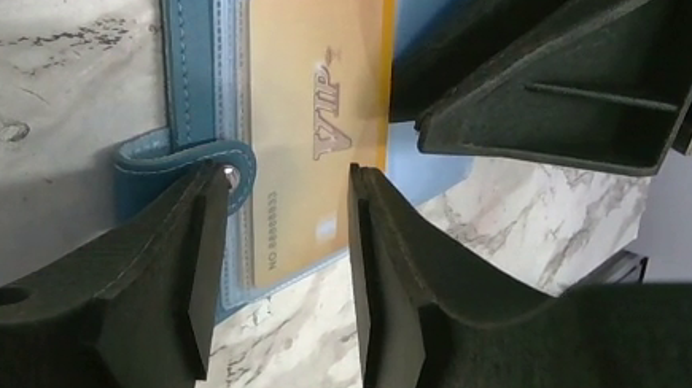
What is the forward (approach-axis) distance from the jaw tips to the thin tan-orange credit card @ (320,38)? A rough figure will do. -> Approx. 5cm
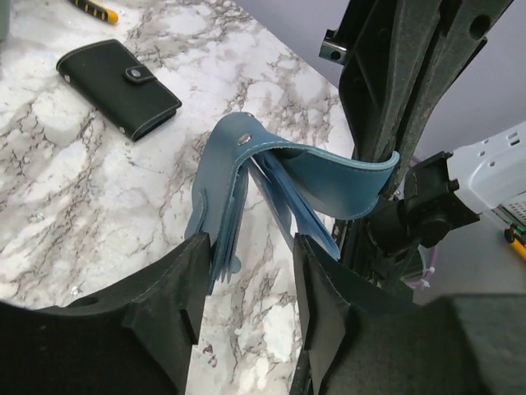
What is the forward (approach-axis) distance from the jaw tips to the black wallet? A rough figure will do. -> Approx. 23cm
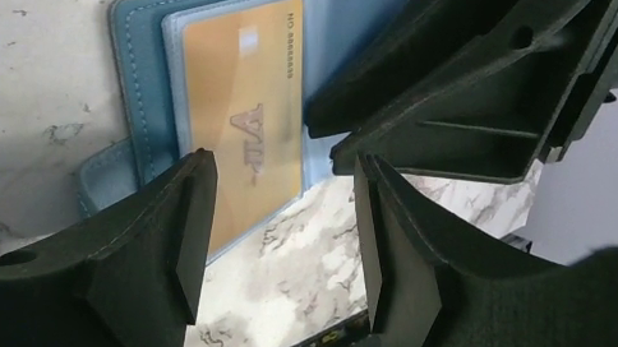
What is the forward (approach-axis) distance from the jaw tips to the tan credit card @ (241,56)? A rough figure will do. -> Approx. 4cm
